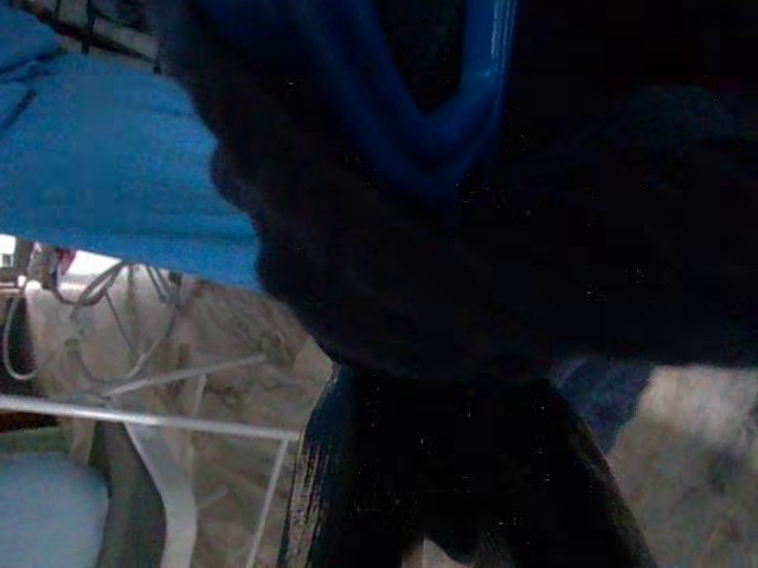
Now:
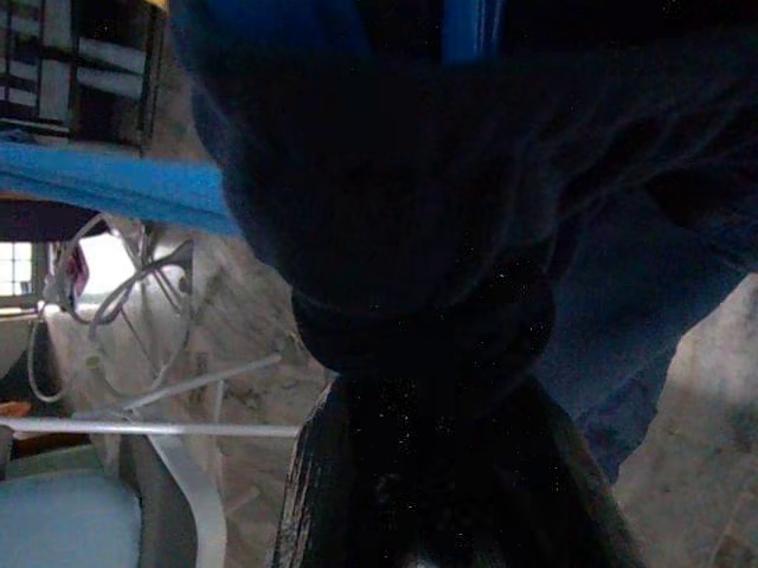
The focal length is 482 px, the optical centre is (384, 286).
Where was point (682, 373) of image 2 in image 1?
[663, 409]
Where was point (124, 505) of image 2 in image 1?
[91, 494]
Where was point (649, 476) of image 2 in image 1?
hidden
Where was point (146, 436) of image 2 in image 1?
[122, 424]
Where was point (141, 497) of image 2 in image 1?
[110, 487]
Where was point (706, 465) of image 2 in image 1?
[680, 504]
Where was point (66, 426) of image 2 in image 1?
[42, 407]
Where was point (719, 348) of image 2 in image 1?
[703, 389]
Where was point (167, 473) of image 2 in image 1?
[141, 465]
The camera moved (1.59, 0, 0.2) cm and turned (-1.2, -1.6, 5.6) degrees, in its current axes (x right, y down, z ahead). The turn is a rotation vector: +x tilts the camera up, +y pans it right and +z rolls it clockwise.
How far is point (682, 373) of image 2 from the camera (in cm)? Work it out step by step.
In image 1: (663, 409)
Lens distortion: small
Without the rotation = (663, 409) rotated by (1.2, 1.6, -5.6) degrees = (690, 372)
Shift in x = 690 - 682 = 8 px, too small to triangulate
Estimated depth ≈ 66.0 cm
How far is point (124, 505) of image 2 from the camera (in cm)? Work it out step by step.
In image 1: (91, 494)
Lens distortion: small
Without the rotation = (91, 494) rotated by (1.2, 1.6, -5.6) degrees = (132, 505)
Shift in x = 132 - 124 = 8 px, too small to triangulate
Estimated depth ≈ 83.5 cm
